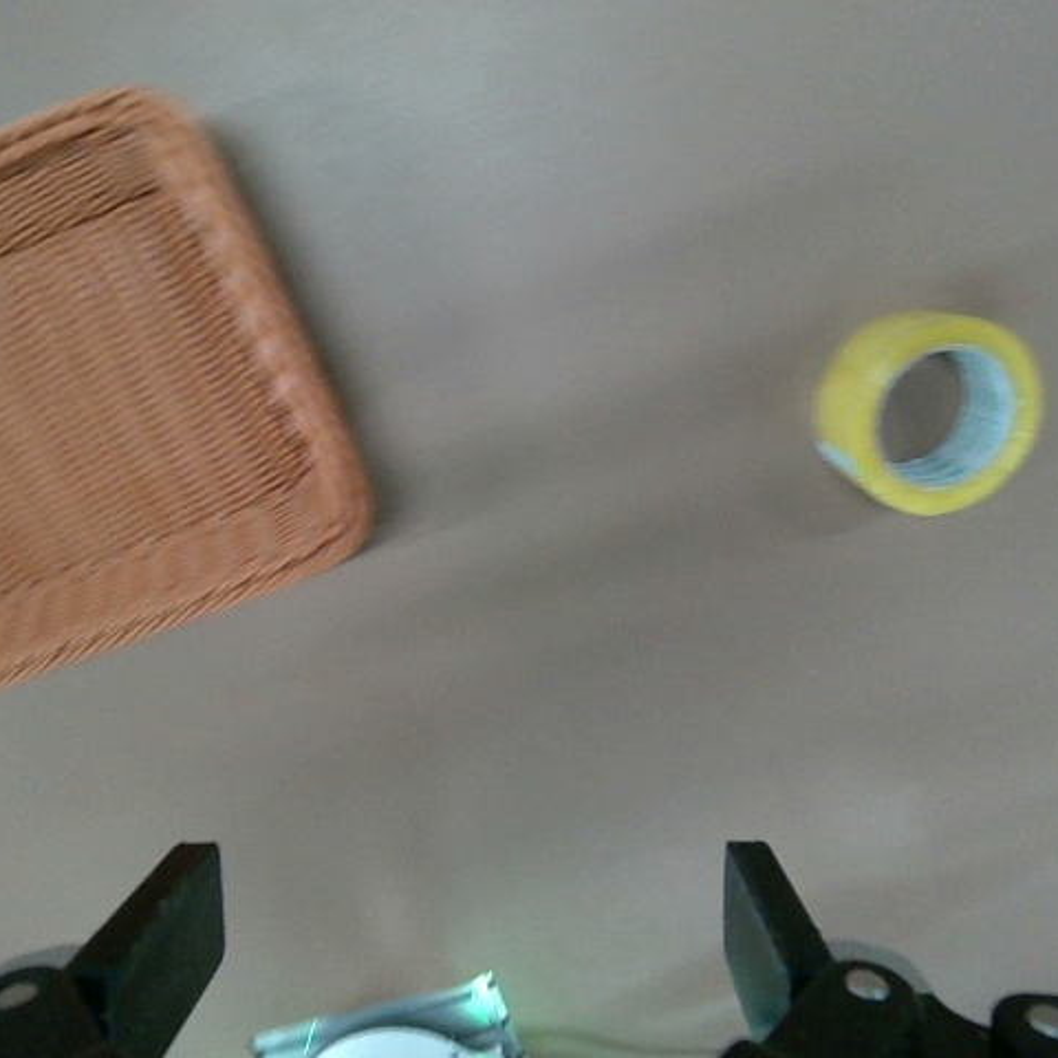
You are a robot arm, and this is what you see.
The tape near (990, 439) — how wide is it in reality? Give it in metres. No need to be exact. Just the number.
0.12
